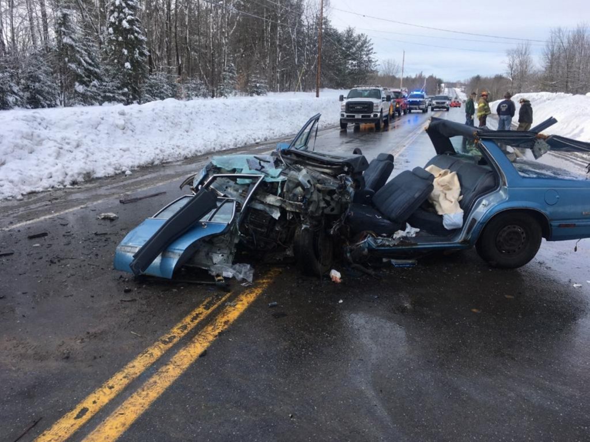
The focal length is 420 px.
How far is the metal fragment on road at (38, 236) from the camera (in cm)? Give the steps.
Endpoints: (27, 238), (48, 233)
Actual span ≈ 28.1 cm
Span in the image = √((48 − 27)² + (238 − 233)²) = 22 px
Depth = focal length × actual span ÷ span in the image = 420 × 28.1 ÷ 22 = 536.5 cm
